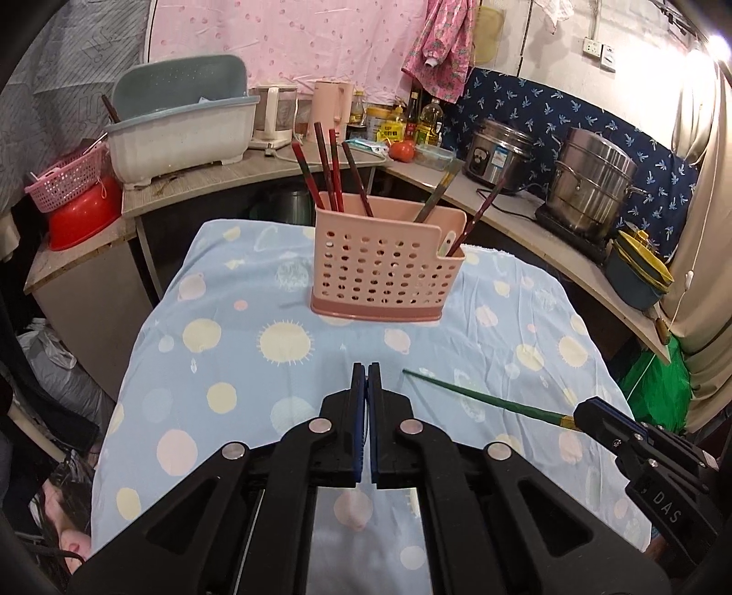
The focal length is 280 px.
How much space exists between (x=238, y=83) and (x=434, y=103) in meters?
0.805

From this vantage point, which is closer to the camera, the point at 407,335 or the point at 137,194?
the point at 407,335

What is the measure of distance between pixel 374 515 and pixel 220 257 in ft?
1.336

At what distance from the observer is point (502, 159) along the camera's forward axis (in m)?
0.852

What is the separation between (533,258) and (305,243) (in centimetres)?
60.1

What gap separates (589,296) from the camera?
63.4 cm

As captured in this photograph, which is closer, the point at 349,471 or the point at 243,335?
the point at 349,471

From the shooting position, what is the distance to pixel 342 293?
1.151ft

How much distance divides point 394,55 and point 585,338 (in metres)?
1.362

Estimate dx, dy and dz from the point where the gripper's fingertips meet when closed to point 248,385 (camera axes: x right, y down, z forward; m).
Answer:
(-0.125, 0.059, 0.140)

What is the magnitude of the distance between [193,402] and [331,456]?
249mm

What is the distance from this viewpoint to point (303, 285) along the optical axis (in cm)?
40.5

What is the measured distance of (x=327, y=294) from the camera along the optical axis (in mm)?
355

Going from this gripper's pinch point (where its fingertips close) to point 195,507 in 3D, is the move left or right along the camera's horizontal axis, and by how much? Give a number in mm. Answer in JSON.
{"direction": "left", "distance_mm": 42}

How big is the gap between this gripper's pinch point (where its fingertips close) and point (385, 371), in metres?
0.195

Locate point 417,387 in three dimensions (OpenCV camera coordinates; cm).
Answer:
(5.7, 10.3, 30.6)

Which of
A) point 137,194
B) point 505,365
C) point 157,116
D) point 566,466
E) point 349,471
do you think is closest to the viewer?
point 349,471

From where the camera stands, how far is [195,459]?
7.64 inches

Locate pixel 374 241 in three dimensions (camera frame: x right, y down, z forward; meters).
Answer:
(0.009, -0.060, 0.300)

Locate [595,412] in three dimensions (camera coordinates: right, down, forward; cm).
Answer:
(13.5, 6.8, 11.5)

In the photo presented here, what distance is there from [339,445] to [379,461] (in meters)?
0.013

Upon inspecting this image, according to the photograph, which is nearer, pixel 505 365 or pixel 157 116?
pixel 505 365

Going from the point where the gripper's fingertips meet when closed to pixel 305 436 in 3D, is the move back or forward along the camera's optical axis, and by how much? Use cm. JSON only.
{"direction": "back", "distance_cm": 5.9}

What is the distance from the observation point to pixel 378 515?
0.638ft

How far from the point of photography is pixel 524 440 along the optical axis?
26.1 centimetres

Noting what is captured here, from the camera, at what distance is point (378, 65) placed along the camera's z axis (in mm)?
975

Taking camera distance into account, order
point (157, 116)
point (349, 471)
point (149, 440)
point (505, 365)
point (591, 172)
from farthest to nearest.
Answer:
point (591, 172), point (157, 116), point (505, 365), point (149, 440), point (349, 471)
